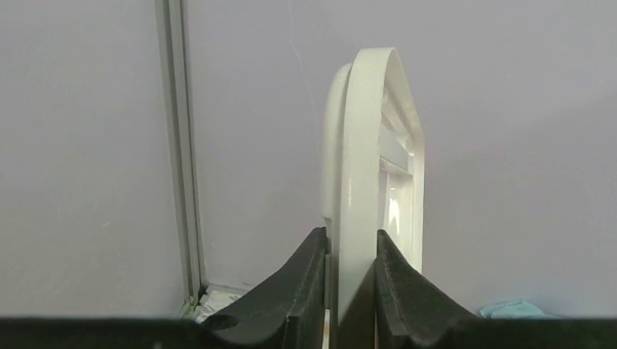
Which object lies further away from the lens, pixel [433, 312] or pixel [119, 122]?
Pixel [119, 122]

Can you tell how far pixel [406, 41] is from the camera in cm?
59.9 centimetres

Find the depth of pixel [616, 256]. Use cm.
67.7 centimetres

